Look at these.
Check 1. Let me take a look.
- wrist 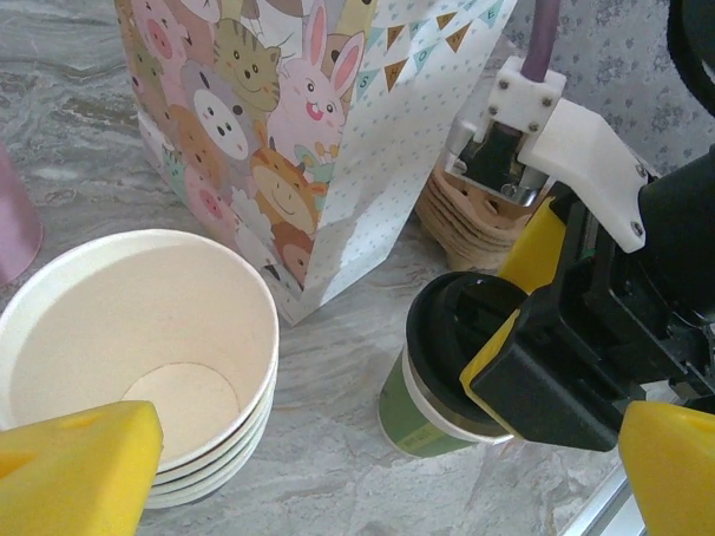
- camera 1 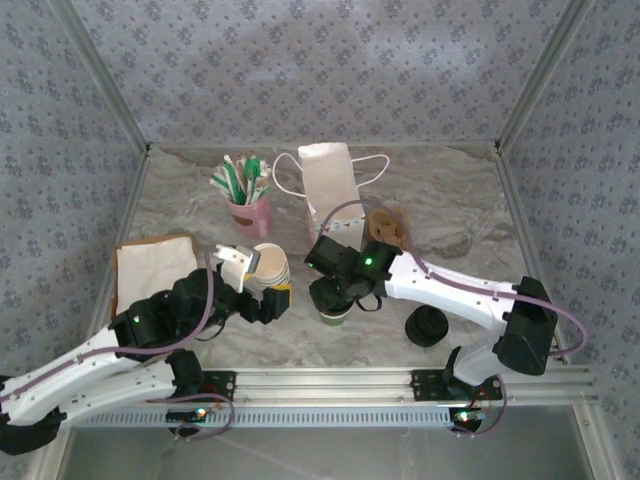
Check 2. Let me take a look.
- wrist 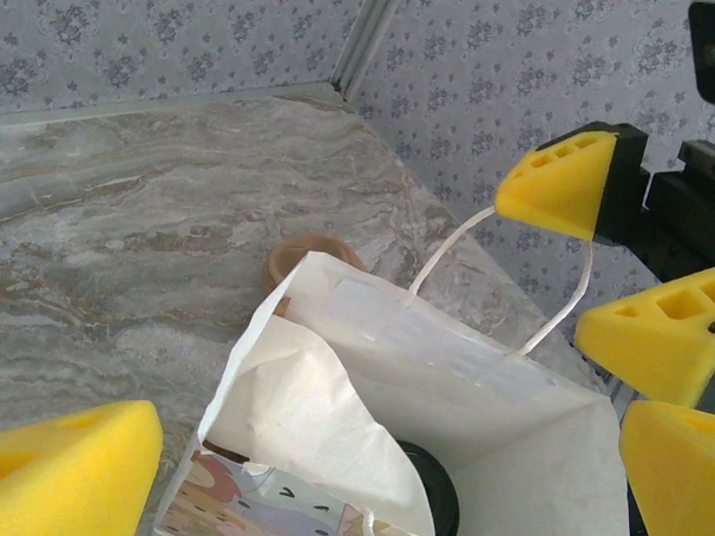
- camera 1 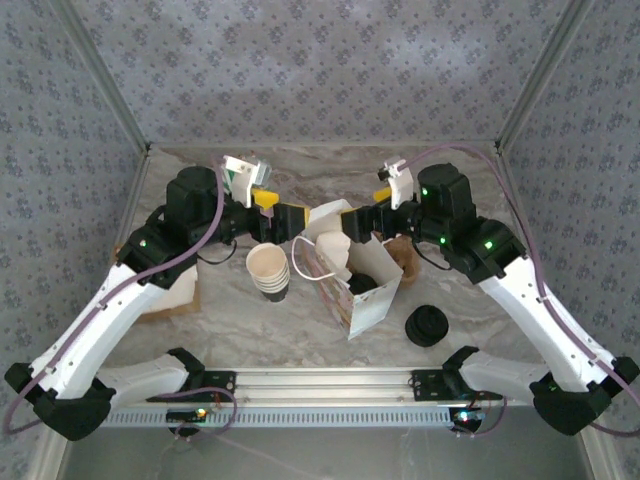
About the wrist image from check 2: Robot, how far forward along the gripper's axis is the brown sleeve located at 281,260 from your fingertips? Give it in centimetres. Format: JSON {"value_cm": 36.5}
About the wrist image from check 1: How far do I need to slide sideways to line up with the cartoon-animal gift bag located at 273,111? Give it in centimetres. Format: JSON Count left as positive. {"left_cm": 5.9}
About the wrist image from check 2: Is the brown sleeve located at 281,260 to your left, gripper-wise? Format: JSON {"value": true}
